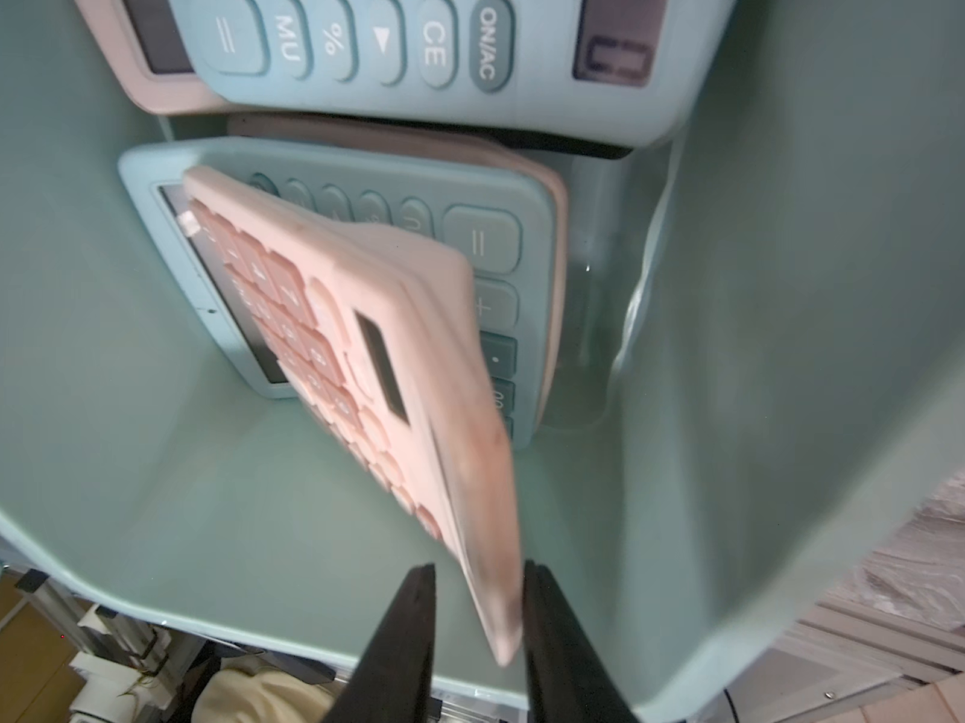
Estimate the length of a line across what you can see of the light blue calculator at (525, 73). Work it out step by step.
Physical size ≈ 13.3 cm
Endpoints: (196, 73), (705, 73)
Size in pixels = 705 − 196 = 509 px
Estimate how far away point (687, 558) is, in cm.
10.2
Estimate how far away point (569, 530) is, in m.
0.164
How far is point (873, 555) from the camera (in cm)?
28.1
